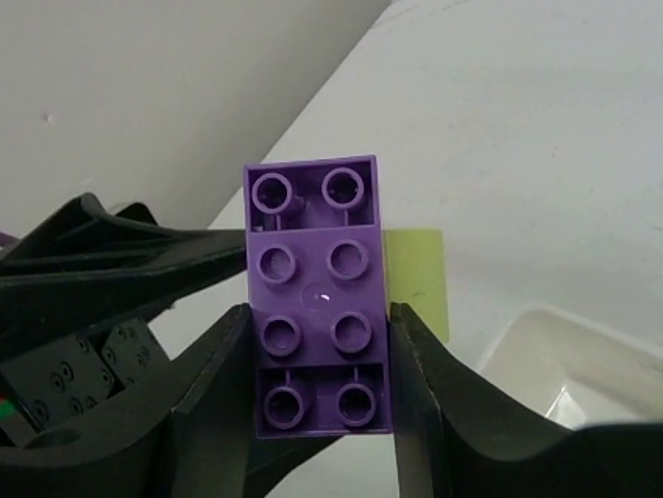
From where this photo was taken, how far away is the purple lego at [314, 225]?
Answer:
~14.7 cm.
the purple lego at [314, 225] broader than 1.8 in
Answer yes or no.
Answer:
No.
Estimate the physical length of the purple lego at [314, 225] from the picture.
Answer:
~6.2 cm.
